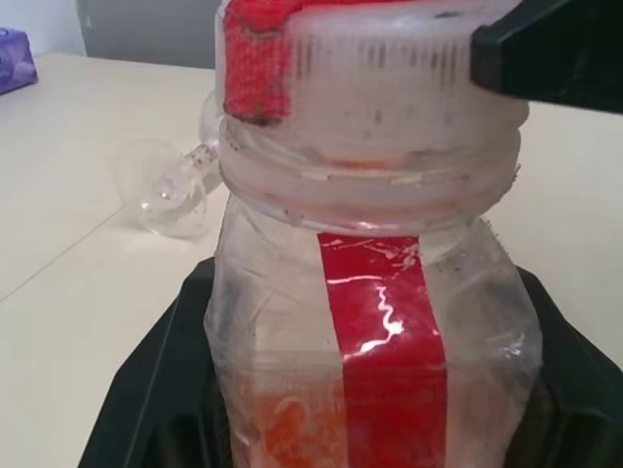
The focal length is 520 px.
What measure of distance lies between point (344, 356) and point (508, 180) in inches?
1.18

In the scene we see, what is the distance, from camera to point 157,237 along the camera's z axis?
1.066ft

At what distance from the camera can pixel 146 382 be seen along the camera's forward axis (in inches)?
2.41

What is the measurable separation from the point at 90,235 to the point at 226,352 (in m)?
0.30

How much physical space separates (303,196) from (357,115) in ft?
0.04

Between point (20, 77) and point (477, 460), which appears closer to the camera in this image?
point (477, 460)

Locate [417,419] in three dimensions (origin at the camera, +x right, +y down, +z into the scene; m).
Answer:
(0.012, 0.021, 0.060)

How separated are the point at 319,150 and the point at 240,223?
1.6 cm

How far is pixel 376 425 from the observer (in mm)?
60

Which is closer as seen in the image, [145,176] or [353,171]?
[353,171]

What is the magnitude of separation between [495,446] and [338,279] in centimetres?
2.9

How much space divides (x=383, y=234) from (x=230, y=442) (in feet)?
0.10

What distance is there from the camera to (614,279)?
11.23 inches

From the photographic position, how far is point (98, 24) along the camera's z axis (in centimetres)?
76.3

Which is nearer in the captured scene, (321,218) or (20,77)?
(321,218)

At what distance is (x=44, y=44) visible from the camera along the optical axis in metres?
0.72

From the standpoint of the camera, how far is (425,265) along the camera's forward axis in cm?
6.2

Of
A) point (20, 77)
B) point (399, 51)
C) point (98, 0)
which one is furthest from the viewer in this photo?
point (98, 0)

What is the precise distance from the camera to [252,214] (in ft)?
0.21

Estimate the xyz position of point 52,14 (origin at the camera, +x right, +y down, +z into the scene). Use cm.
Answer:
(-37.7, -32.0, 72.6)

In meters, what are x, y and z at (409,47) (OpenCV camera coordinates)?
(0.010, -0.020, 0.053)

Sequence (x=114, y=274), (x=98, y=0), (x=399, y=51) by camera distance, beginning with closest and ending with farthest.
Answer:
1. (x=399, y=51)
2. (x=114, y=274)
3. (x=98, y=0)

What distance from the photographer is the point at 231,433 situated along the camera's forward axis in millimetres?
64
